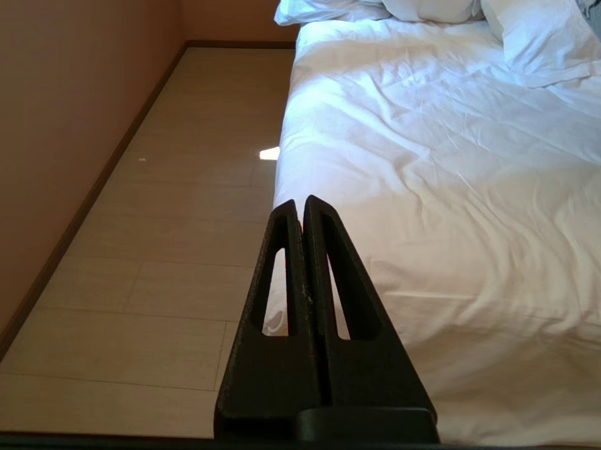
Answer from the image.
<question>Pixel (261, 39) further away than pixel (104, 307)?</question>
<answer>Yes.</answer>
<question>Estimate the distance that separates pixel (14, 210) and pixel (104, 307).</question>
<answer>Around 35.8 centimeters, point to point.</answer>
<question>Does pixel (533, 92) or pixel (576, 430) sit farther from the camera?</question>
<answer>Pixel (533, 92) is more distant.</answer>
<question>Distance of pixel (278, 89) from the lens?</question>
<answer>Its depth is about 210.4 centimeters.</answer>
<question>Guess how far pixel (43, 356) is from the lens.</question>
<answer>Close to 99.4 centimeters.</answer>
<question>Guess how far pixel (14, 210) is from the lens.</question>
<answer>101.9 centimeters or so.</answer>
